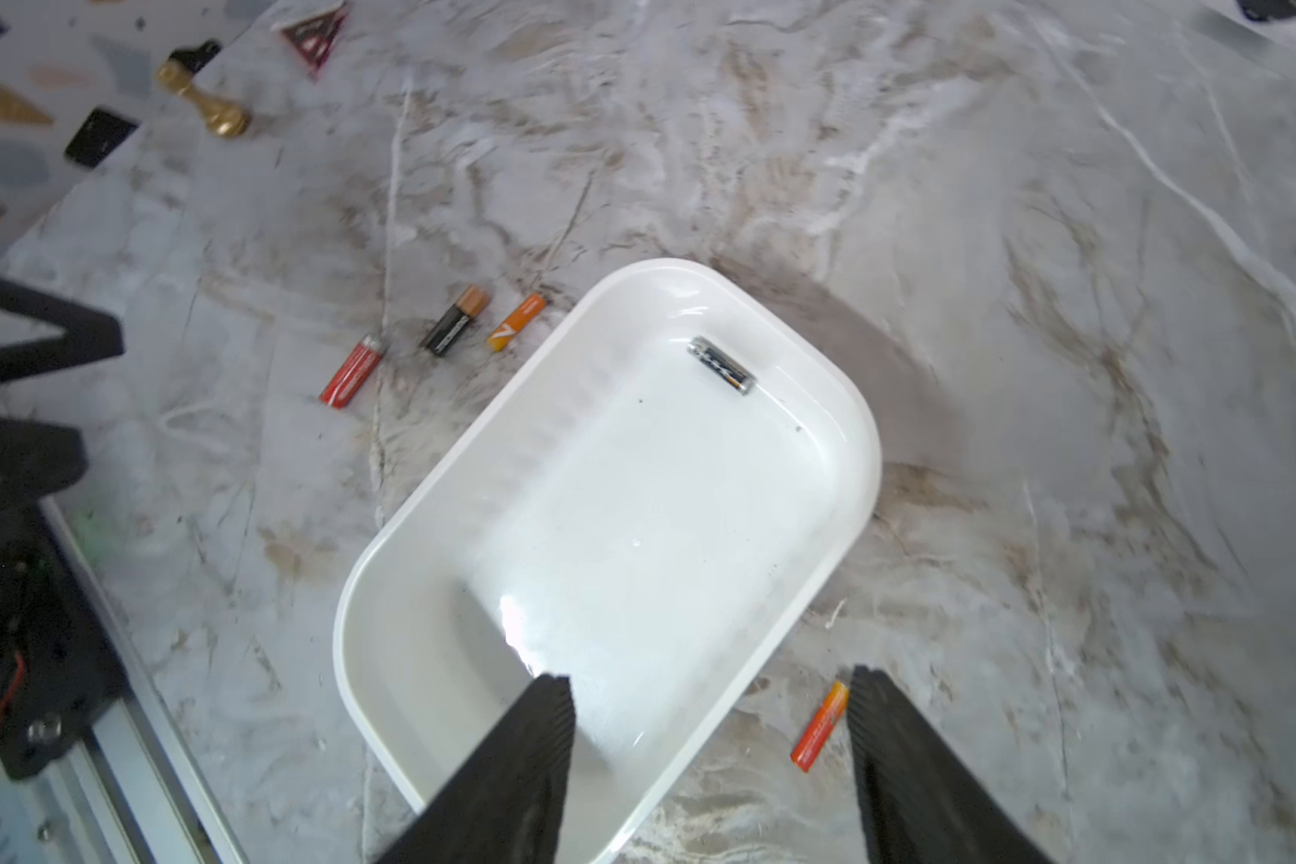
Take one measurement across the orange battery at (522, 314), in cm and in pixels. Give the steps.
Physical size ≈ 4.3 cm
Opposite edges: (490, 347), (541, 296)
Apparent size = √((541 - 490)² + (347 - 296)²) = 72 px
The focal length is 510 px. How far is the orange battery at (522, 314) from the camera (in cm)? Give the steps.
Depth = focal length × physical size / apparent size = 510 × 4.3 / 72 = 30.5 cm
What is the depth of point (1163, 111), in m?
0.303
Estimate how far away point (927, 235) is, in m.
0.304
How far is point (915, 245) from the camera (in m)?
0.304
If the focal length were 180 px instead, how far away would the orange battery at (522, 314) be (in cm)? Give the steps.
Depth = focal length × physical size / apparent size = 180 × 4.3 / 72 = 10.8 cm
